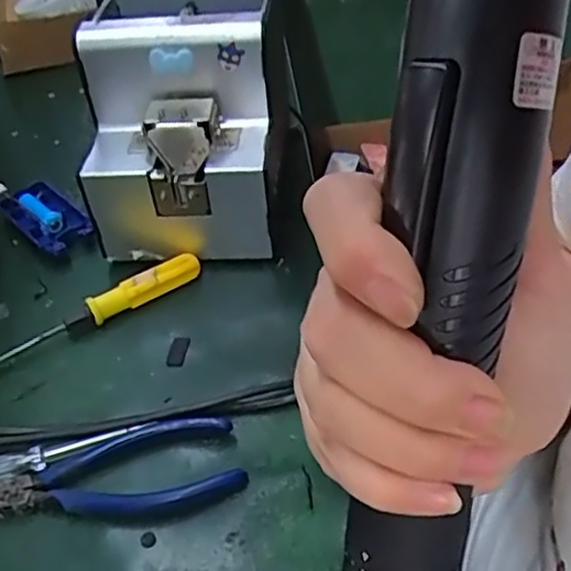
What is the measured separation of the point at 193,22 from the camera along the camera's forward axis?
44.8 centimetres

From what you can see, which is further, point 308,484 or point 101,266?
point 101,266

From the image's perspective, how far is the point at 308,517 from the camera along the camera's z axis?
13.69 inches

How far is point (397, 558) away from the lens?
20.0 centimetres

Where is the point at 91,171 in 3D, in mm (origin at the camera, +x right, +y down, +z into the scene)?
(-126, -74, 445)

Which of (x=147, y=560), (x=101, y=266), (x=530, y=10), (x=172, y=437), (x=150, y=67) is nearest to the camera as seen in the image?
(x=530, y=10)

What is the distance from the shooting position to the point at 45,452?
0.381 metres

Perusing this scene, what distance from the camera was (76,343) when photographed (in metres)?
0.448

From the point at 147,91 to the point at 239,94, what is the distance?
2.45 inches

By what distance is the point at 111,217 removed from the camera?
47.2 centimetres

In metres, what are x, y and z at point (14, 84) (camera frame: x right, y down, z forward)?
(-0.290, -0.215, 0.732)

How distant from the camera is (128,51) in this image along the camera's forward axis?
453 mm

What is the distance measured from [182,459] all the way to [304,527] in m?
0.083

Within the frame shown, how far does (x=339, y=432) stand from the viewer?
0.602 feet

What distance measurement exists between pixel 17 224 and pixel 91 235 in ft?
0.205

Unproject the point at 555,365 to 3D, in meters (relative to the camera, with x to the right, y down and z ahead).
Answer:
(0.079, 0.024, 0.204)

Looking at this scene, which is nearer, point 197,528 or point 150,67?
point 197,528

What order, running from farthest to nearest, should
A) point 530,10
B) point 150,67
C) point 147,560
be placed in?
point 150,67 > point 147,560 > point 530,10

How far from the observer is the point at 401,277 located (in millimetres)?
168

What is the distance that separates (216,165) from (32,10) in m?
0.459

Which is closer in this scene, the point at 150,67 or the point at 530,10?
the point at 530,10

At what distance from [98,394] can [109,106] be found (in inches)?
7.76

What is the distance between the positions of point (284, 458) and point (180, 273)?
0.159m
